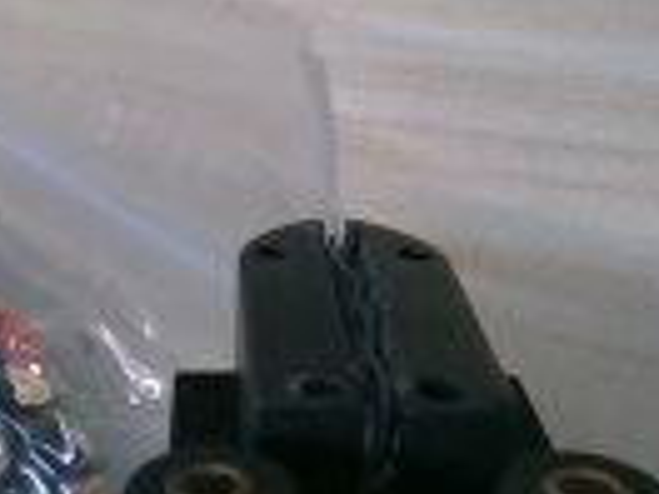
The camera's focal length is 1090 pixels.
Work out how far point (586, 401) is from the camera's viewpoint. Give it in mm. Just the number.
122
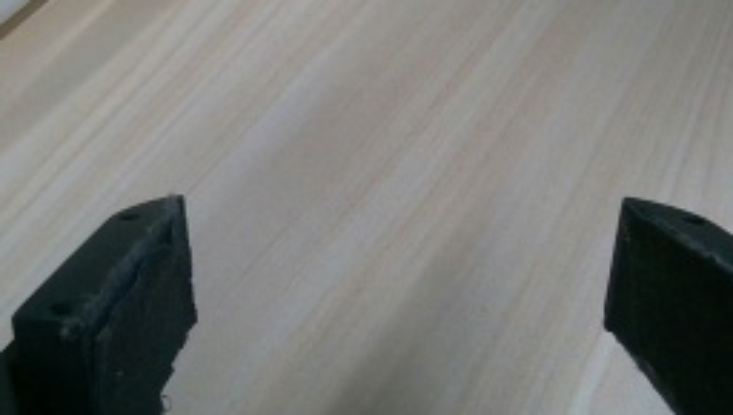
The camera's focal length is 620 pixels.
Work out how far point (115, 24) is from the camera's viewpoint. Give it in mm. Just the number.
182
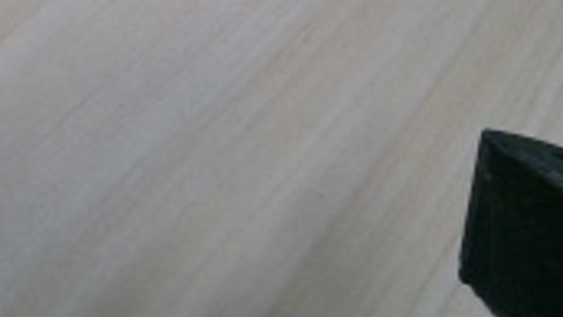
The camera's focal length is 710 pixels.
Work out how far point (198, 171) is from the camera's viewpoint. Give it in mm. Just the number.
152
